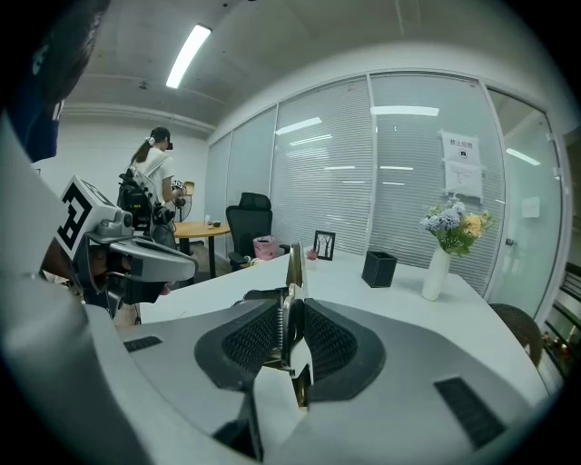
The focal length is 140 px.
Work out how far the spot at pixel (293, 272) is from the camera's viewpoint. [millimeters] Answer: About 135 mm.
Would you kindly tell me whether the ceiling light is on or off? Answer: The ceiling light is on.
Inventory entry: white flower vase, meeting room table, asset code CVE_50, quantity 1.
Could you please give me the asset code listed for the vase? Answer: CVE_50
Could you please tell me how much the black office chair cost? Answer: Can't tell from the photo.
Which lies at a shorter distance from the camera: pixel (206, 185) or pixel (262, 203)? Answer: It's pixel (262, 203).
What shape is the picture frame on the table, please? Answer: Rectangular.
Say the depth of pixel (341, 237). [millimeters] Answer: That's 1109 mm.
